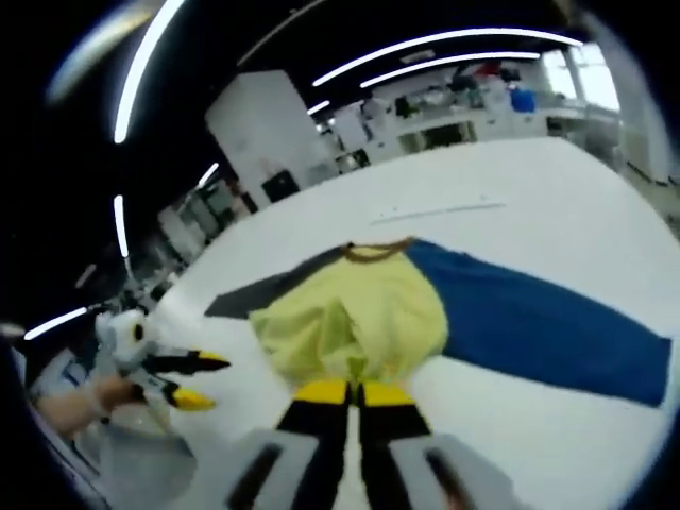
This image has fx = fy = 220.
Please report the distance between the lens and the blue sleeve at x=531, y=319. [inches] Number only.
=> 6.7
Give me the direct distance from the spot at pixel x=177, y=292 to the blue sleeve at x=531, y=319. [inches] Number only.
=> 55.6
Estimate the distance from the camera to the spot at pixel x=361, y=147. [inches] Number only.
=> 85.1
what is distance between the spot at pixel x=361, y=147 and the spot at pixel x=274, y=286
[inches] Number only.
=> 88.2
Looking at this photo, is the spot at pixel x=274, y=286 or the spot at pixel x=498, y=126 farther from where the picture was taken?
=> spot at pixel x=498, y=126
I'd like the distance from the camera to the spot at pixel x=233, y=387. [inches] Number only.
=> 11.1
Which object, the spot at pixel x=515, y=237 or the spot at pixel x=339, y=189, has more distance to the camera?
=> spot at pixel x=339, y=189
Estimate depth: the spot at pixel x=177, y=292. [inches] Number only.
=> 38.6
